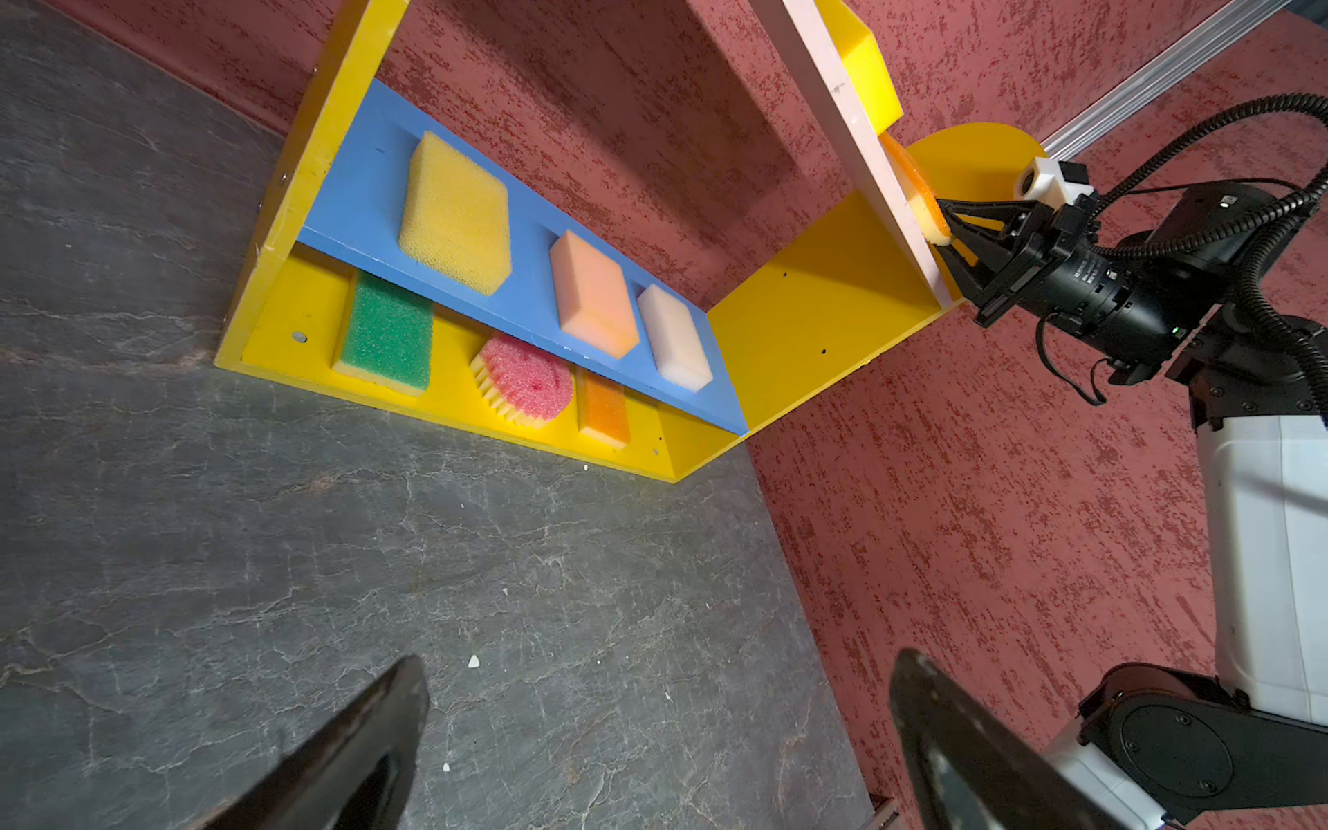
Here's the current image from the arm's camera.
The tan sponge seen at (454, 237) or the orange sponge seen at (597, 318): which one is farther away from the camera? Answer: orange sponge
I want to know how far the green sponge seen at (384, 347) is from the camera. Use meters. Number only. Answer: 0.40
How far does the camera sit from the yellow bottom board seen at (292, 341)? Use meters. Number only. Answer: 0.36
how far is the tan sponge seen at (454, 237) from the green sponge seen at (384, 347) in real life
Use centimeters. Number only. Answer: 14
